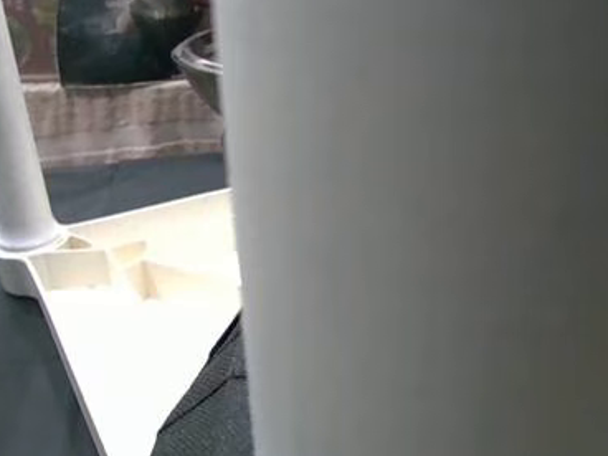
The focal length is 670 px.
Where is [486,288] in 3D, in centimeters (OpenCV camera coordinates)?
(1.2, 0.4, 4.4)

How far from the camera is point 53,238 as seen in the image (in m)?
0.544

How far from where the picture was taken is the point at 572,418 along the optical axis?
4.7 centimetres

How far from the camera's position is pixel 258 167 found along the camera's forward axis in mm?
49

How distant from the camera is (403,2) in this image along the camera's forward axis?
3.8 centimetres

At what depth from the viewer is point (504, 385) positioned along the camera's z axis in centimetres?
4.6

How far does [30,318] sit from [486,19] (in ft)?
1.766

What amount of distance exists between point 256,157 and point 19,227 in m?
0.529

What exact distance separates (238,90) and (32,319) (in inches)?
20.46

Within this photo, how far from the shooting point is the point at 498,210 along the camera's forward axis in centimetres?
4.1

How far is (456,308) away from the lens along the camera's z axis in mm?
45

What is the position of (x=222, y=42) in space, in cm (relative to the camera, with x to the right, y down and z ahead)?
(-0.6, -1.3, 4.8)

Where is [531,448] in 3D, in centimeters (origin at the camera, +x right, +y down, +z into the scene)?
(1.7, 1.6, 4.8)

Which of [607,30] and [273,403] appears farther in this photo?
[273,403]

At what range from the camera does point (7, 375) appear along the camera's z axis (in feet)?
1.526

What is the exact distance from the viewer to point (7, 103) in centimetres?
49.8

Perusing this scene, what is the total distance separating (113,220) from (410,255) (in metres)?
0.553
